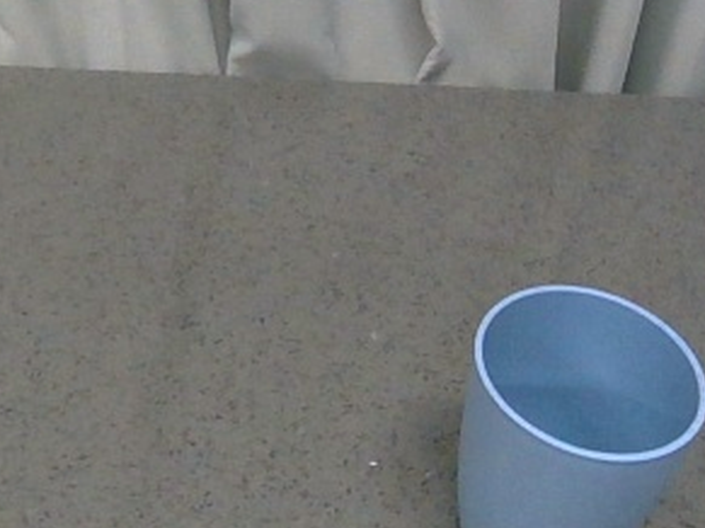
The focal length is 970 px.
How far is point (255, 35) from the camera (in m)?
0.66
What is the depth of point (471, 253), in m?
0.54
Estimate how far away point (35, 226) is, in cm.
54.0
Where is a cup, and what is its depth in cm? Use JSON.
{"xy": [587, 398], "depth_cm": 37.8}
